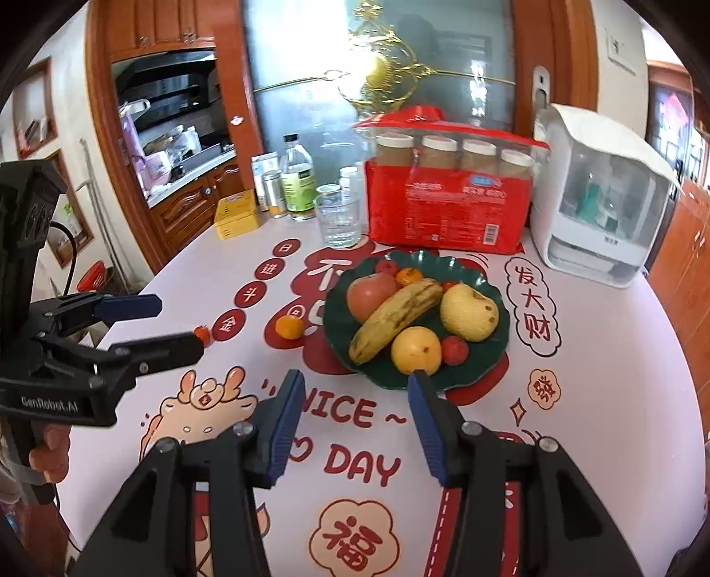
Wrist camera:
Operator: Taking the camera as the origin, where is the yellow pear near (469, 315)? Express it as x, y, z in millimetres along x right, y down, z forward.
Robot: 124, 11, 279
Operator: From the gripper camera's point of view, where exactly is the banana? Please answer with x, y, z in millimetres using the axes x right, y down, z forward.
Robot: 64, -7, 288
